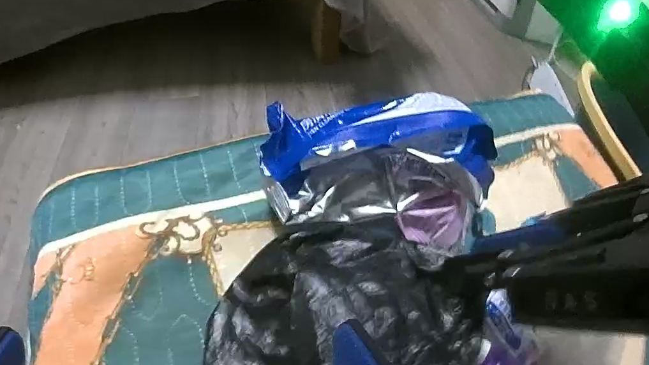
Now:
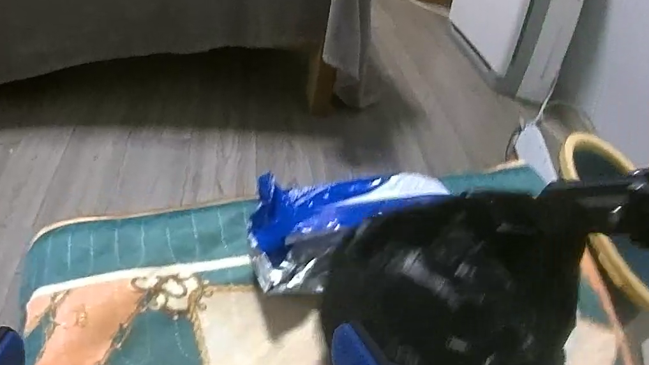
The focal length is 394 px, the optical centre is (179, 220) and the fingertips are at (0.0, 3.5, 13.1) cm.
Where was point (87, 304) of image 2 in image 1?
[93, 256]
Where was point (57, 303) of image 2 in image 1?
[63, 259]
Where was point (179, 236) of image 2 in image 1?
[187, 177]
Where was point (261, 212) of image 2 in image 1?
[271, 142]
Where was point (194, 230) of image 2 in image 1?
[203, 169]
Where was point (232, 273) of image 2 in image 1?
[246, 210]
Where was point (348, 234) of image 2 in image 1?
[367, 158]
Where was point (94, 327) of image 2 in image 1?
[102, 279]
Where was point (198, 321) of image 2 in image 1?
[214, 263]
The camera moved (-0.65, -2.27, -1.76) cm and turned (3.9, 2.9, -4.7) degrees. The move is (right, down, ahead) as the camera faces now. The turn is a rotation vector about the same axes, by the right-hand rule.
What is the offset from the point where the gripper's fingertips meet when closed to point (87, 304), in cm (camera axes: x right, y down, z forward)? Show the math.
In image 1: (93, 256)
Lens distortion: too large to triangulate
Depth ≈ 25.9 cm
Right of the camera ≈ -6.3 cm
Down from the camera ≈ 5.7 cm
From the fingertips = (right, down, depth) - fingertips = (-6.3, 5.7, 25.9) - (0.0, 3.5, 13.1) = (-6.3, 2.2, 12.8) cm
If I closed now, would that point be between the fingertips? no
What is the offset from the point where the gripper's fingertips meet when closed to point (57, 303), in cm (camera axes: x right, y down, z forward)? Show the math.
In image 1: (63, 259)
Lens distortion: too large to triangulate
Depth ≈ 26.3 cm
Right of the camera ≈ -8.6 cm
Down from the camera ≈ 5.9 cm
From the fingertips = (right, down, depth) - fingertips = (-8.6, 5.9, 26.3) - (0.0, 3.5, 13.1) = (-8.6, 2.4, 13.2) cm
If I closed now, would that point be between the fingertips? no
